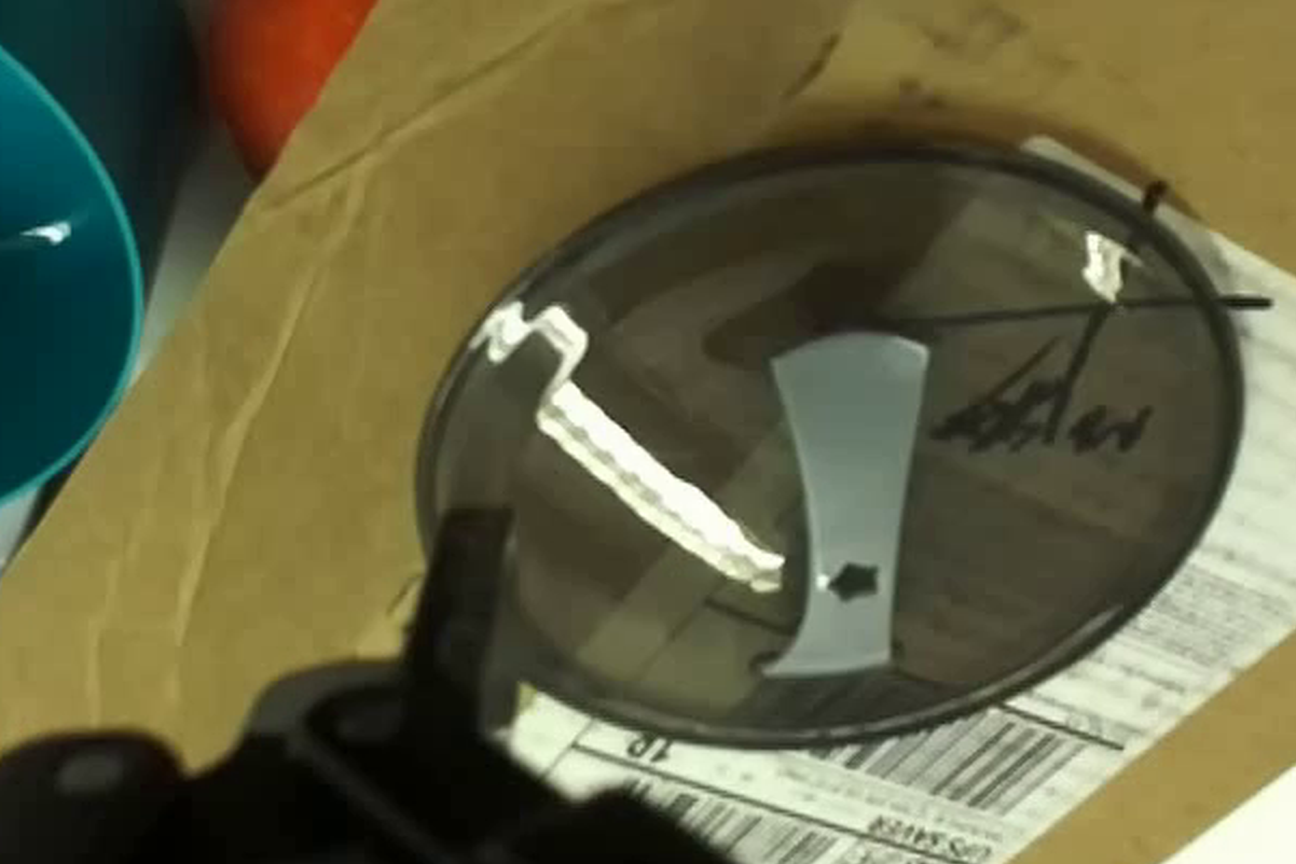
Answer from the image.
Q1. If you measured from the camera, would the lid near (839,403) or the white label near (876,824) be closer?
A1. lid

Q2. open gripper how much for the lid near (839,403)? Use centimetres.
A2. 11.5

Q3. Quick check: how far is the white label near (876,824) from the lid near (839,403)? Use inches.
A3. 3.9

